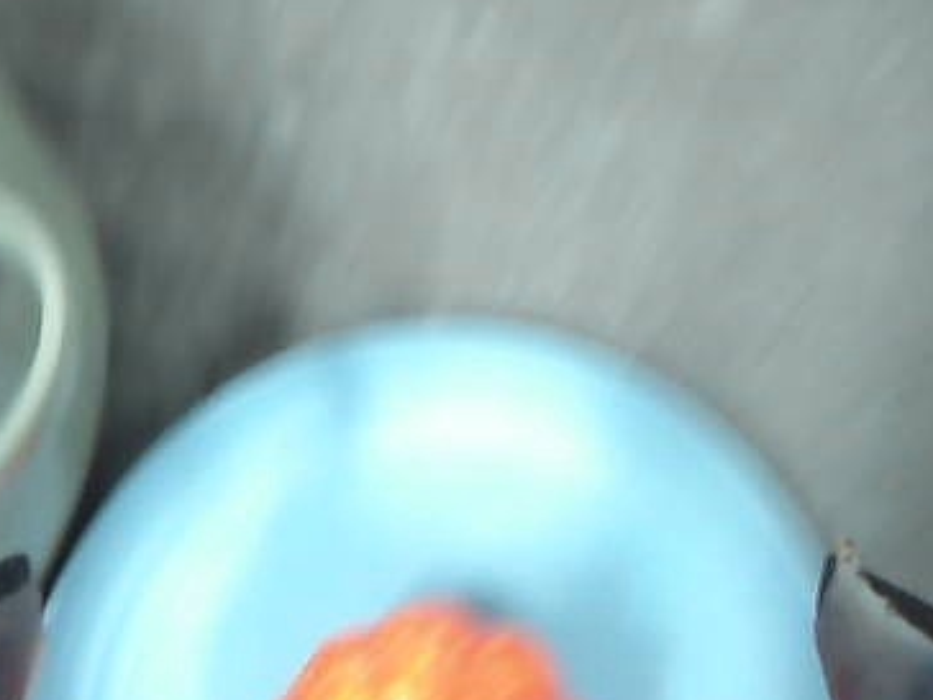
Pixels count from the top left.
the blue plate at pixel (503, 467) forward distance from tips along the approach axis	0.170 m
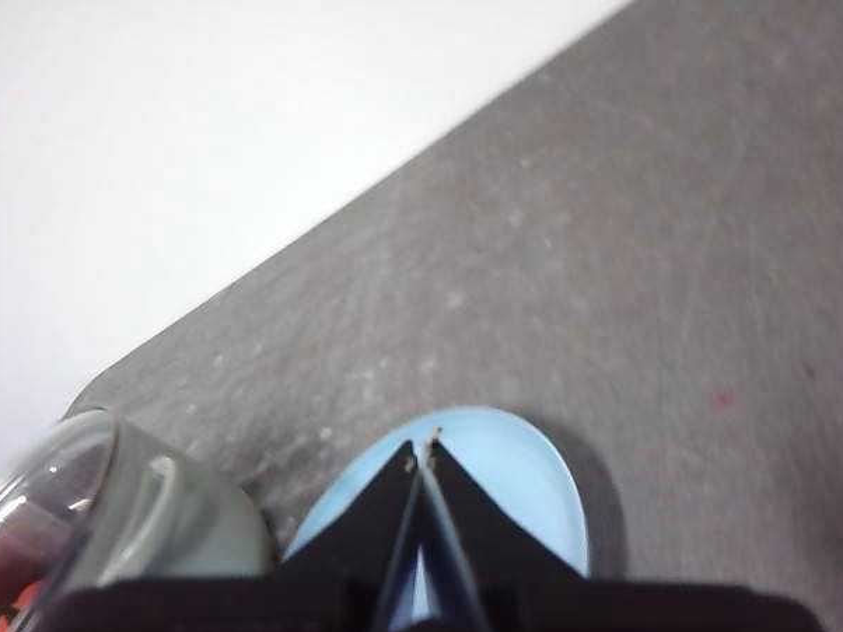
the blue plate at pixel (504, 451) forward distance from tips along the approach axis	0.183 m
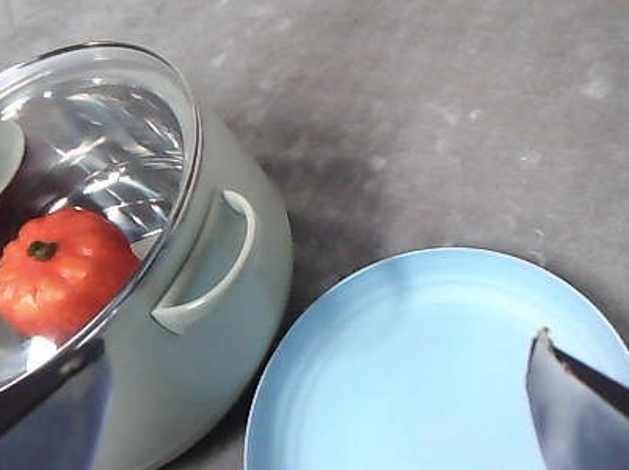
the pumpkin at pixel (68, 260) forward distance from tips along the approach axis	0.242 m
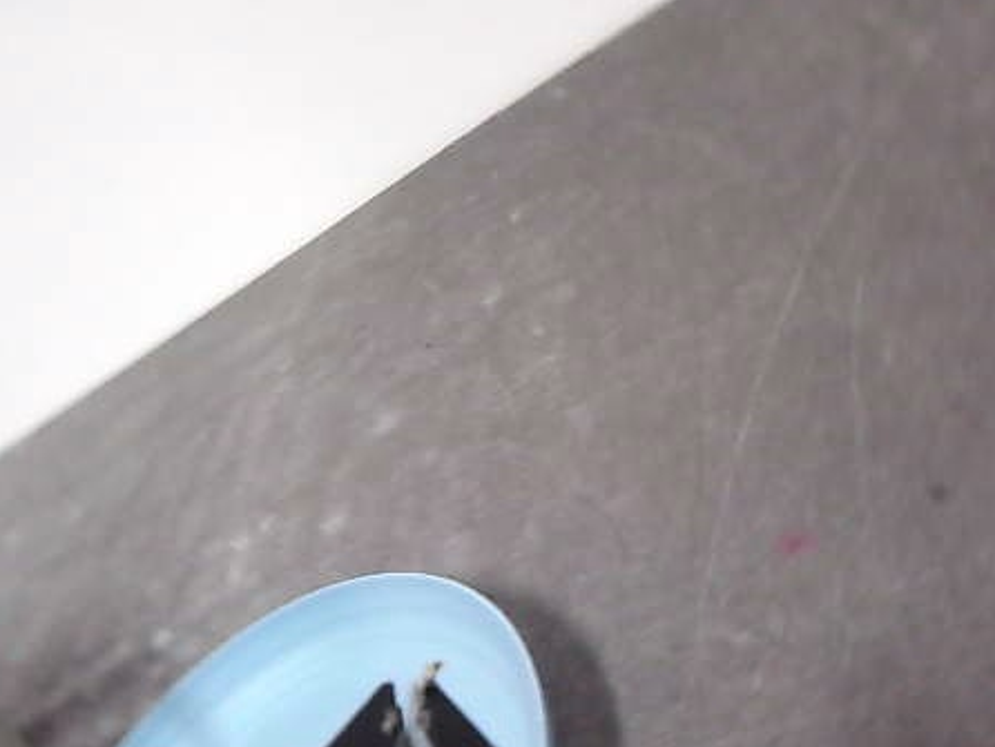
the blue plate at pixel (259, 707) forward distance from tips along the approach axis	0.200 m
